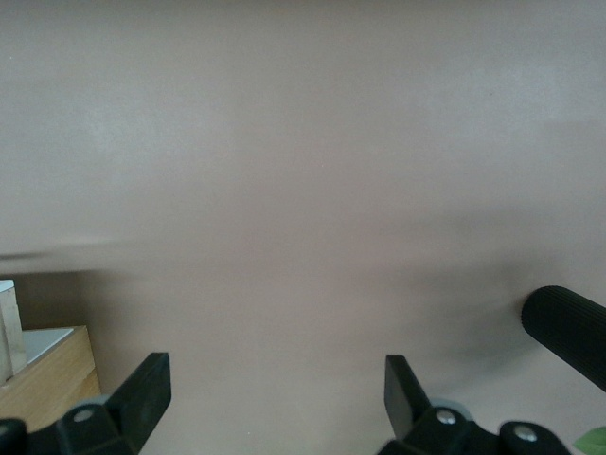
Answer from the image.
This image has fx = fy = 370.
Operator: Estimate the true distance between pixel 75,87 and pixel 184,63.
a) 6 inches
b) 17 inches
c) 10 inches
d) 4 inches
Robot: a) 6 inches
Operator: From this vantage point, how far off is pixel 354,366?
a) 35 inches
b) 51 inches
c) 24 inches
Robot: c) 24 inches
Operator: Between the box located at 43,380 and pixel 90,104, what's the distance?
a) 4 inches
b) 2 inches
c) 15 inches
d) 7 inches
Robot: c) 15 inches
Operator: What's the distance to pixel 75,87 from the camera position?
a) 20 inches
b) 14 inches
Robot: a) 20 inches
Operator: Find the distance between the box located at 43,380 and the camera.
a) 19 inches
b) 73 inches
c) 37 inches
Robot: a) 19 inches
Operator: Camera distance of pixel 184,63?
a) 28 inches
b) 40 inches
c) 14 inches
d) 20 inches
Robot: d) 20 inches
